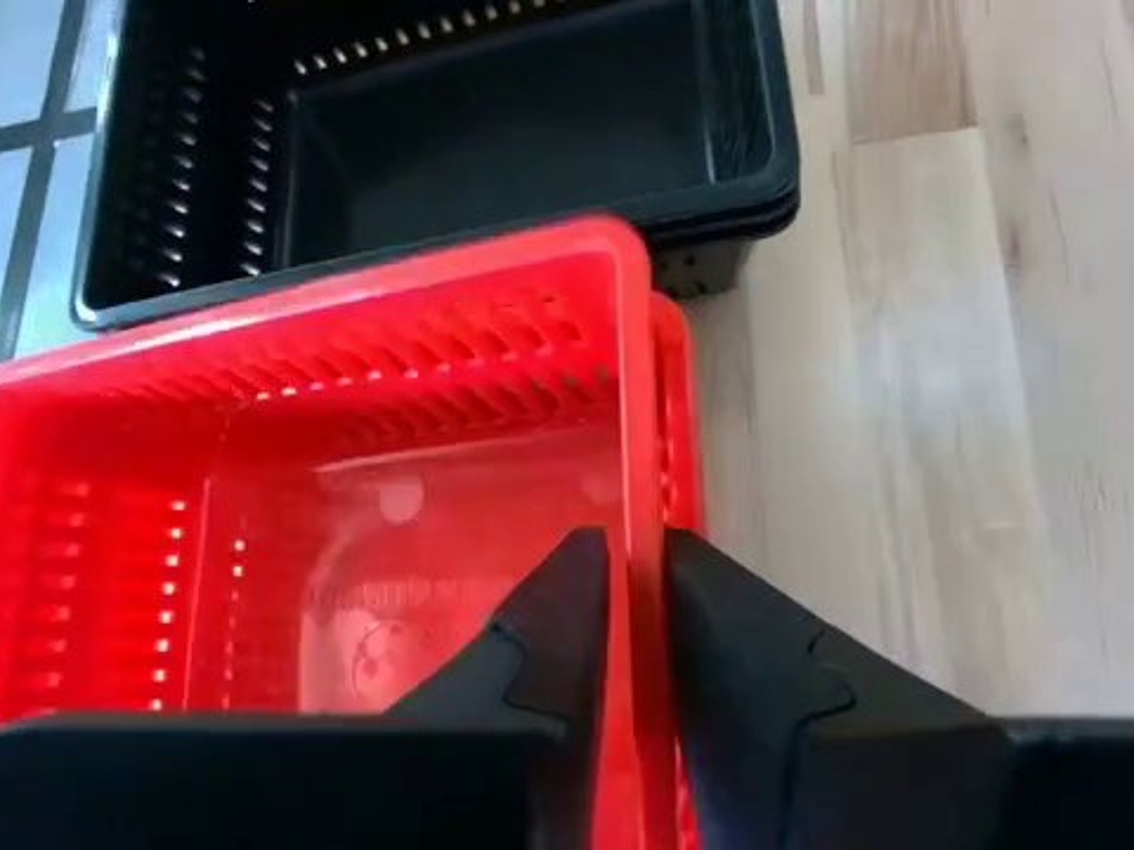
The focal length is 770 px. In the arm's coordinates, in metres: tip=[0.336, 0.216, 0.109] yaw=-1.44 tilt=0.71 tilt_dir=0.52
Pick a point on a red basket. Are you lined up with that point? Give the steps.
Red basket: at (268, 482)
Spot straight below the gripper: (745, 616)
Error right in the image ≈ -0.110 m
Error up in the image ≈ 0.032 m
Image right, in the arm's axes = (cos(yaw), sin(yaw)) = (cos(-1.44), sin(-1.44)) = (0.130, -0.991)
Image up, in the arm's axes = (-sin(yaw), cos(yaw)) = (0.991, 0.130)
Move = error right * image right + error up * image up = -0.110 * (0.130, -0.991) + 0.032 * (0.991, 0.130) = (0.017, 0.113) m
New position = tip + move = (0.336, 0.216) + (0.017, 0.113) = (0.353, 0.329) m
Length of the move = sqrt(0.017^2 + 0.113^2) = 0.114 m
Lined up (within 0.02 m)? 0.114 >= 0.02, so no
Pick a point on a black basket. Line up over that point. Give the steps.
Black basket: at (336, 138)
Spot straight below the gripper: (745, 616)
Error right in the image ≈ -0.147 m
Error up in the image ≈ 0.190 m
Image right, in the arm's axes = (cos(yaw), sin(yaw)) = (cos(-1.44), sin(-1.44)) = (0.130, -0.991)
Image up, in the arm's axes = (-sin(yaw), cos(yaw)) = (0.991, 0.130)
Move = error right * image right + error up * image up = -0.147 * (0.130, -0.991) + 0.190 * (0.991, 0.130) = (0.169, 0.170) m
New position = tip + move = (0.336, 0.216) + (0.169, 0.170) = (0.505, 0.386) m
Length of the move = sqrt(0.169^2 + 0.170^2) = 0.240 m
Already lined up (within 0.02 m)? 0.240 >= 0.02, so no
